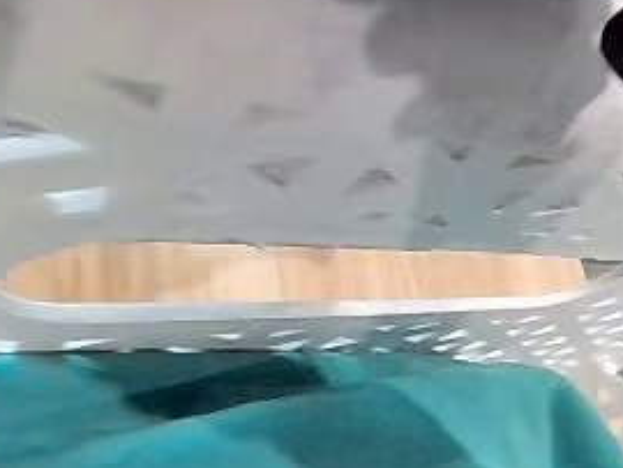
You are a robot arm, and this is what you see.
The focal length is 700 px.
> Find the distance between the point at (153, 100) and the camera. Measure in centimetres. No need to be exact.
10 cm.
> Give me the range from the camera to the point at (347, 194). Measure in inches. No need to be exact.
Somewhere near 4 in.
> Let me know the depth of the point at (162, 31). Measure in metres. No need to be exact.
Close to 0.09 m.
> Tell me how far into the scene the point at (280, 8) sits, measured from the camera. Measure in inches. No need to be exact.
Estimated at 4 in.
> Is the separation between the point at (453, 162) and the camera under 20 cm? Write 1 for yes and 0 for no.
1
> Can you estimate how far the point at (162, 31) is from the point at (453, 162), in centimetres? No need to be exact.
Just about 4 cm.
